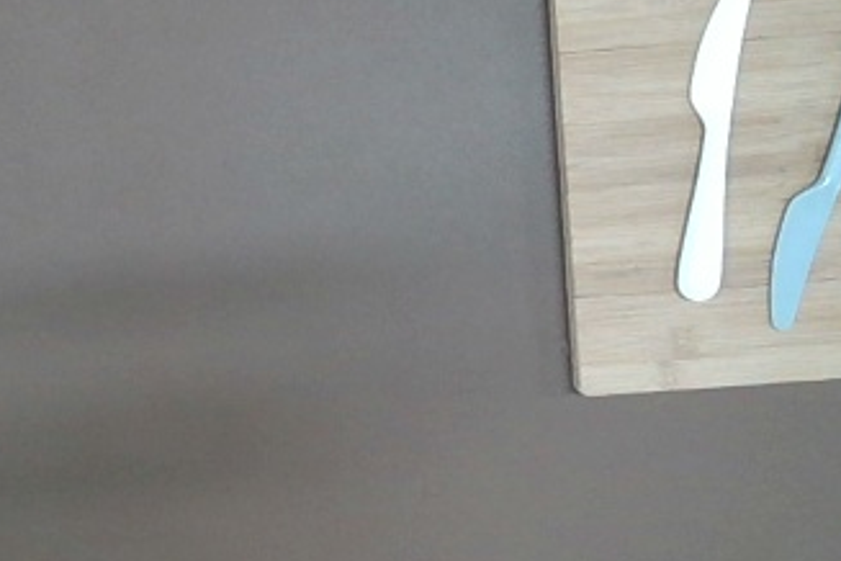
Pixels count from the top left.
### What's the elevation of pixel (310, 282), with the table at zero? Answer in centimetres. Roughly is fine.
0

